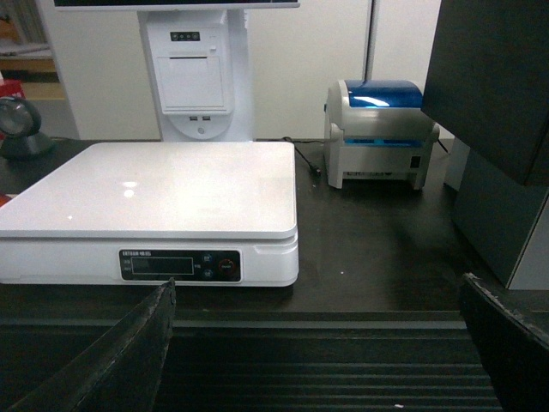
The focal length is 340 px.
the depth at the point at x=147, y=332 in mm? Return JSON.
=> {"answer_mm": 82}
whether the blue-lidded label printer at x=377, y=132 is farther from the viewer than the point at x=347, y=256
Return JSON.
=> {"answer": true}
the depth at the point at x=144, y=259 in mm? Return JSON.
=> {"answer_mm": 373}
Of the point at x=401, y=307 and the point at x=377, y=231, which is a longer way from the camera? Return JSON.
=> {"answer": "point at x=377, y=231"}
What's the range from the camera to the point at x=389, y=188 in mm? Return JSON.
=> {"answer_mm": 647}
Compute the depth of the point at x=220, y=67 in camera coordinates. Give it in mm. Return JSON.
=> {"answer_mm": 581}
